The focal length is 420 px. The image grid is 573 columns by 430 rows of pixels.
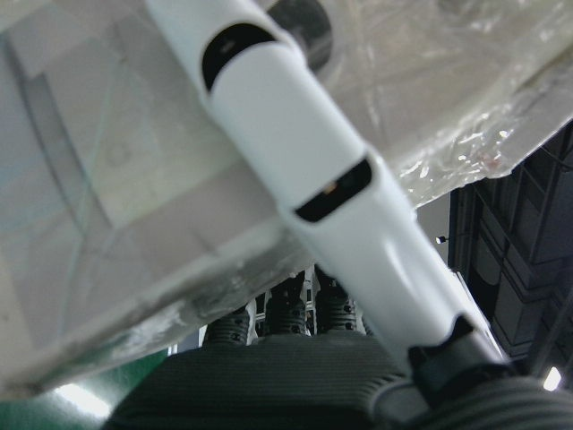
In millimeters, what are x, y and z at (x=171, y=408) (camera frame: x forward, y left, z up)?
(78, 22, -36)

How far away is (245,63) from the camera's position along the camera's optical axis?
0.254ft

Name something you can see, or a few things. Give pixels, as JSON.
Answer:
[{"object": "film-wrapped box", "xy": [135, 178]}]

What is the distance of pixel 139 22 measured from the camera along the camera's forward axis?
0.357ft

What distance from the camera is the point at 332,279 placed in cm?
17.0

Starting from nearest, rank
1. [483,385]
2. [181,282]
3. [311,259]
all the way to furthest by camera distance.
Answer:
[483,385]
[181,282]
[311,259]

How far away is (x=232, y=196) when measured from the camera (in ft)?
0.320

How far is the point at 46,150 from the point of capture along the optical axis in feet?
0.354

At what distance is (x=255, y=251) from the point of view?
0.099 meters

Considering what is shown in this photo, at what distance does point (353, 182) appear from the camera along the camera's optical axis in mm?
73

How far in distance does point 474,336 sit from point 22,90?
12.4 centimetres

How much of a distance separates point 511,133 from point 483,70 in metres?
0.036

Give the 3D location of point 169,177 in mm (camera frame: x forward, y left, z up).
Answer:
(101, 29, 10)

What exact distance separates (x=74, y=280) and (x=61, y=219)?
0.016m

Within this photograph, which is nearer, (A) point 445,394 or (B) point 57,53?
(A) point 445,394

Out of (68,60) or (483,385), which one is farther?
(68,60)

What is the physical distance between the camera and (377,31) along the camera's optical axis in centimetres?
10.1

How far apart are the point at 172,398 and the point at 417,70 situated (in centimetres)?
9.0
